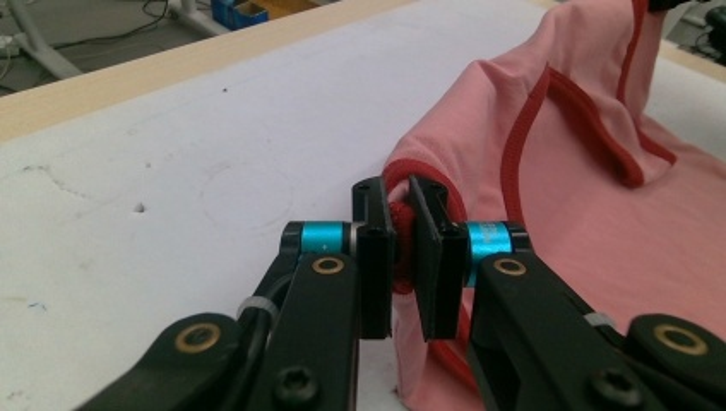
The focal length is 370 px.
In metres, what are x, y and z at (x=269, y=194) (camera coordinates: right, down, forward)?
(-0.053, -0.006, 0.211)

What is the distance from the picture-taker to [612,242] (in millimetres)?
222

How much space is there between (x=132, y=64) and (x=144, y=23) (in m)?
1.660

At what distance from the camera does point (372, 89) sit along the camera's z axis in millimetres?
298

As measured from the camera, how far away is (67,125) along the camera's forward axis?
0.224 m

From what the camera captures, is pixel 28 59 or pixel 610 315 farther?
pixel 28 59

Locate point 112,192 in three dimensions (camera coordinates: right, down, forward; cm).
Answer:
(-13.4, -0.7, 19.7)

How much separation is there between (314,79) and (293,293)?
0.852 ft

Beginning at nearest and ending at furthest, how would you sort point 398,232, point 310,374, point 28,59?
point 310,374 → point 398,232 → point 28,59

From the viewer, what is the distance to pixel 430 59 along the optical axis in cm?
34.9

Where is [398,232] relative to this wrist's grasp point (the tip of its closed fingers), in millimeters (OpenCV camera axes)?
(0, 0, -15)

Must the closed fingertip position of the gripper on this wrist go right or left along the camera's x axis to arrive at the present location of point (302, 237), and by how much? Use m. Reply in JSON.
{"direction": "left", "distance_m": 0.024}

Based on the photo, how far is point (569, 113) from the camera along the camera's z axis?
0.243m

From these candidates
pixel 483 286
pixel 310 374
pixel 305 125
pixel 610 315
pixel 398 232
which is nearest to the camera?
pixel 310 374

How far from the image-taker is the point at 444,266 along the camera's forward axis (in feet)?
0.266

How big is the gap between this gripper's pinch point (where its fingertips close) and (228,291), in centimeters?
9.6

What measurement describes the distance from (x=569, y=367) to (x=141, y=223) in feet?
0.644

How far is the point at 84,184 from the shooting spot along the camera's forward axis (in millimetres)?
198

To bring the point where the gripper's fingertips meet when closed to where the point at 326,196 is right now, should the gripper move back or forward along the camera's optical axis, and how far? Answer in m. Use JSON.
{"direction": "forward", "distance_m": 0.103}

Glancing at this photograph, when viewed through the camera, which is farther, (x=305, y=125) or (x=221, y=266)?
(x=305, y=125)

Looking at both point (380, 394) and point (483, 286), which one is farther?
point (380, 394)

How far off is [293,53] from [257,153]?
130 mm

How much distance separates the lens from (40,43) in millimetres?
1249

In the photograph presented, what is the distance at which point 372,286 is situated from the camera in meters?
0.084

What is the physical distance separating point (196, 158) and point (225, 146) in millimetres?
19

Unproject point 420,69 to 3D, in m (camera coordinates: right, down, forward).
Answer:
(0.051, -0.122, 0.332)

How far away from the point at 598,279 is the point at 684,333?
0.165 meters
